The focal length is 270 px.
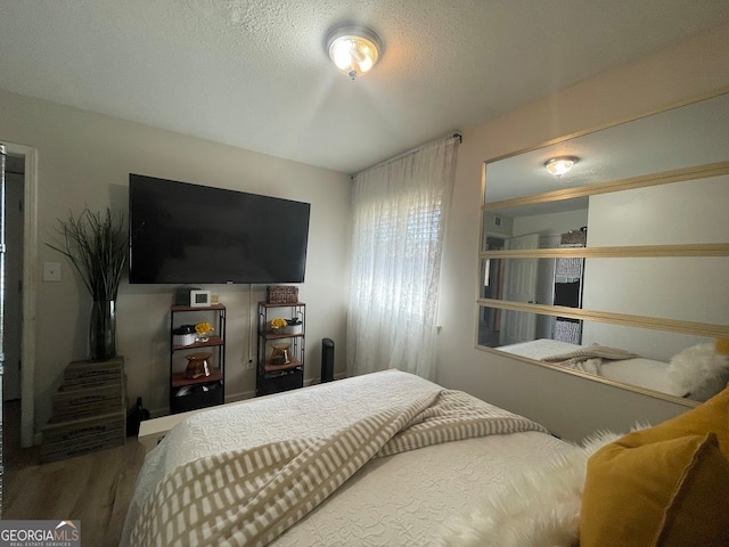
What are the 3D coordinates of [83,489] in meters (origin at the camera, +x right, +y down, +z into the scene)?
(-1.62, 1.24, 1.57)

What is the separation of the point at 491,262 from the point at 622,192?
788 mm

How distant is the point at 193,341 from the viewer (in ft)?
7.44

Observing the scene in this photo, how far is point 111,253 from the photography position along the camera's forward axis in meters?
2.02

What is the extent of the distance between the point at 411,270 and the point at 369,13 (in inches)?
68.5

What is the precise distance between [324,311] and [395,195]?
59.9 inches

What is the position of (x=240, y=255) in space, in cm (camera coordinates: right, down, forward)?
(-112, -16, 248)

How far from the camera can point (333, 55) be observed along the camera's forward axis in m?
1.41

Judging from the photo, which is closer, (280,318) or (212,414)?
(212,414)

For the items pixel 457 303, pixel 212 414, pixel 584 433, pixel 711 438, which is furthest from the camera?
pixel 457 303

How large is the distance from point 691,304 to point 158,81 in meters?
3.09

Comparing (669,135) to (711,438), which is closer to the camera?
(711,438)

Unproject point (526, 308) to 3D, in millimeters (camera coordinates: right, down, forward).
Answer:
(1057, 226, 1781)

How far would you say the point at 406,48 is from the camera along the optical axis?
138 cm

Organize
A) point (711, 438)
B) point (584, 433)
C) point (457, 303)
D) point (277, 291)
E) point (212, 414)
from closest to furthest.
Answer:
point (711, 438) < point (212, 414) < point (584, 433) < point (457, 303) < point (277, 291)

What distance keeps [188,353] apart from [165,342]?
216mm

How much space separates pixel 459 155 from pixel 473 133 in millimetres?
174

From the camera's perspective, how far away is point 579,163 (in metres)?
1.58

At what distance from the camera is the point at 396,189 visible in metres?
2.65

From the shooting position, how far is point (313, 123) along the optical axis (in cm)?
213

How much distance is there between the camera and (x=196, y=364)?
7.52 ft

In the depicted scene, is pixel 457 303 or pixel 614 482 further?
pixel 457 303

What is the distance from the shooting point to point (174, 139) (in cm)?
235
